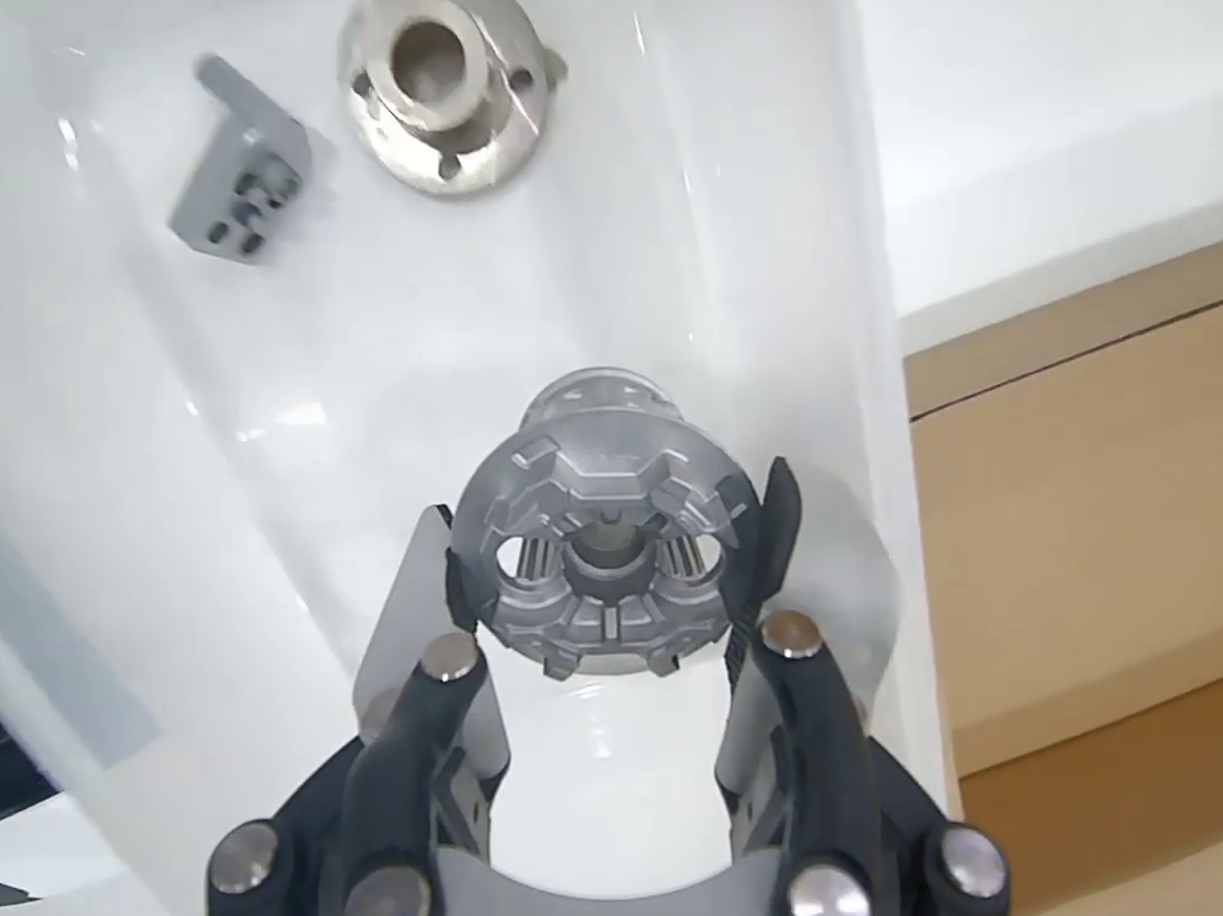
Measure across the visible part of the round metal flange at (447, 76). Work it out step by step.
Real size ≈ 5.9 cm
Edges: (366, 143), (524, 14)
Apparent size = √((524 - 366)² + (143 - 14)²) = 204 px
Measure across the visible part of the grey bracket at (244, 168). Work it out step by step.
Real size ≈ 5.1 cm
Edges: (229, 259), (258, 89)
Apparent size = √((258 - 229)² + (259 - 89)²) = 172 px
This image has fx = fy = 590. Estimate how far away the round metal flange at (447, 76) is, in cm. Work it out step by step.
Depth = focal length × real size / apparent size = 590 × 5.9 / 204 = 17.1 cm
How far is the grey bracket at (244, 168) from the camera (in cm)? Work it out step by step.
Depth = focal length × real size / apparent size = 590 × 5.1 / 172 = 17.5 cm
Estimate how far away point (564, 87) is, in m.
0.17
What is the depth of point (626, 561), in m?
0.12
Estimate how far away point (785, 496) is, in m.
0.11
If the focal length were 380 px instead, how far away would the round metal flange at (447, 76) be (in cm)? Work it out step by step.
Depth = focal length × real size / apparent size = 380 × 5.9 / 204 = 11.0 cm
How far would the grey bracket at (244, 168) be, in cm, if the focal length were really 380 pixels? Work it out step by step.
Depth = focal length × real size / apparent size = 380 × 5.1 / 172 = 11.3 cm
